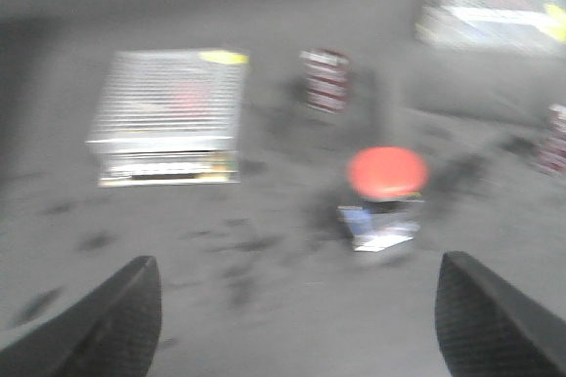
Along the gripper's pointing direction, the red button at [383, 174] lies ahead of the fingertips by 0.18 m.
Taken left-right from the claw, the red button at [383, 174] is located 0.05 m right.
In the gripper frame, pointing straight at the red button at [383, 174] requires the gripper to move down.
